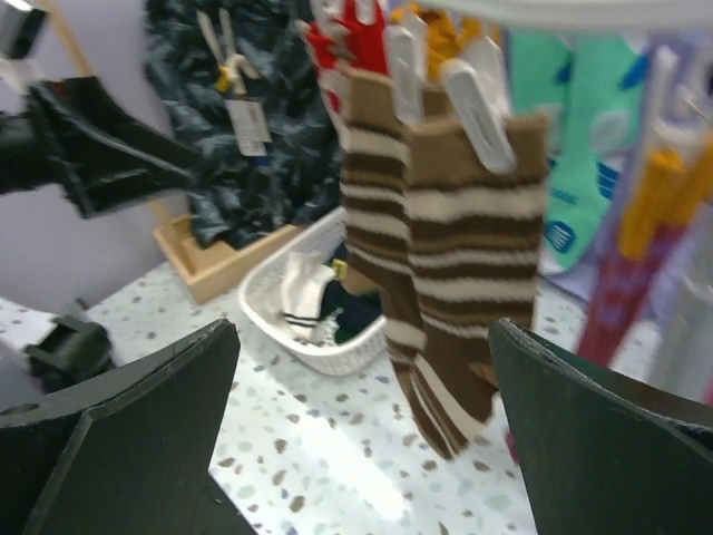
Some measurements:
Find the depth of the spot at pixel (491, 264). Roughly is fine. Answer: 25 centimeters
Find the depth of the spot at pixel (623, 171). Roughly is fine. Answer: 55 centimeters
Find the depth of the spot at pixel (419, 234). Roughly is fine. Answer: 25 centimeters
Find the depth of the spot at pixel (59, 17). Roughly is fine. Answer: 56 centimeters
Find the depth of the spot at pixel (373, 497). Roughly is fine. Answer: 48 centimeters
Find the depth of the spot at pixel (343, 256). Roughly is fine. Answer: 75 centimeters
